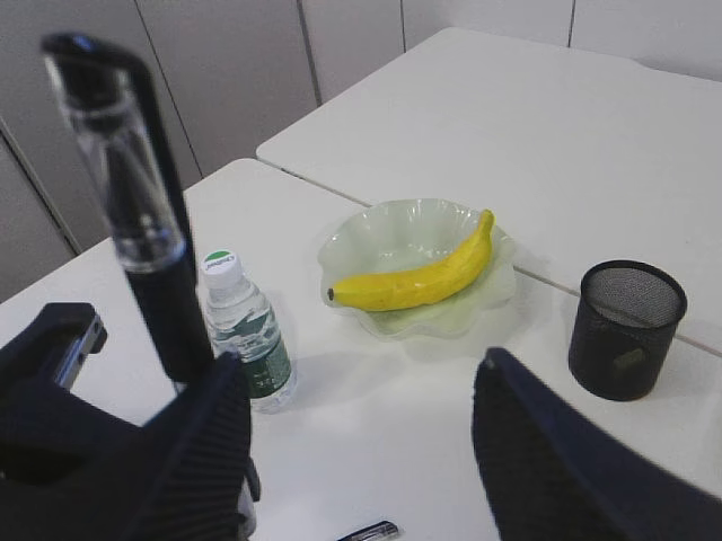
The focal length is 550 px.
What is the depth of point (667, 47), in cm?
98.8
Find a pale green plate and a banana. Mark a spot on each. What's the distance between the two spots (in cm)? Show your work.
Pale green plate: pixel (498, 295), depth ≈ 59.2 cm
Banana: pixel (416, 278), depth ≈ 61.3 cm
Gap across the image ≈ 8.6 cm
Depth gap = 61.3 − 59.2 = 2.1 cm
Distance = √(gap across the image² + depth gap²) = √(8.6² + 2.1²) = 8.9 cm
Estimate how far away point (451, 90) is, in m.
1.028
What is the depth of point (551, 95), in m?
0.967
